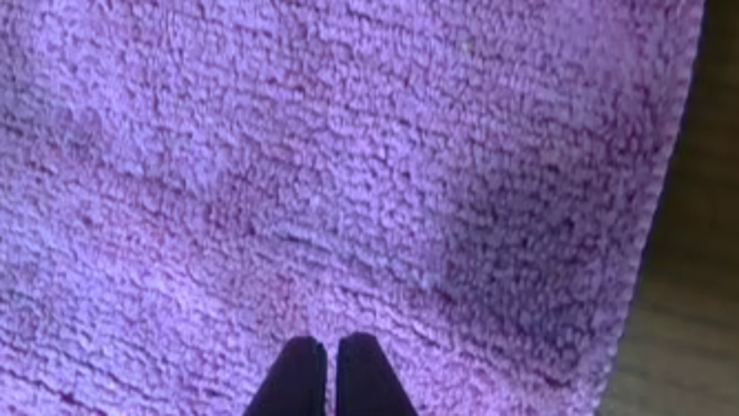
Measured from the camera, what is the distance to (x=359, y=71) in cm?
12.1

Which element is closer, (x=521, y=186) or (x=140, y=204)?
(x=521, y=186)

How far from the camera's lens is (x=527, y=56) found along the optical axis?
112 mm

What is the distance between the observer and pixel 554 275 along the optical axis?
118 millimetres

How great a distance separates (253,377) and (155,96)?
5.6cm

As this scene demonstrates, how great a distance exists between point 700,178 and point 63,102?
11.6 cm

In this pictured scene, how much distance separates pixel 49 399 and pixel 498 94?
0.372 feet

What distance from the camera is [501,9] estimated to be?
112 mm

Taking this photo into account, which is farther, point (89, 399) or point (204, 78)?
point (89, 399)

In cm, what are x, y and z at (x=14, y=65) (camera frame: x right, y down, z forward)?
(-7.3, -2.9, 14.1)

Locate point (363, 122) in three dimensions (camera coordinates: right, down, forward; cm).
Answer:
(-0.1, -1.5, 12.2)

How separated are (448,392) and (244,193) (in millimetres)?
50

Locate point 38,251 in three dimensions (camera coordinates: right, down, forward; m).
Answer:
(-0.069, 0.009, 0.147)

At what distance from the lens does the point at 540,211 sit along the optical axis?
0.117m

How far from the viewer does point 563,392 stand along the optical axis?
12.2 centimetres

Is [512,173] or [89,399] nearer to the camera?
[512,173]

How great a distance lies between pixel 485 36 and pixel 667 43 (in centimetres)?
2.7

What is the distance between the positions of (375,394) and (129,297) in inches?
3.24

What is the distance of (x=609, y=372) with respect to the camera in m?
0.123

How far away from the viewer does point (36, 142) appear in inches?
5.60

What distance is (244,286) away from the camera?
135 millimetres
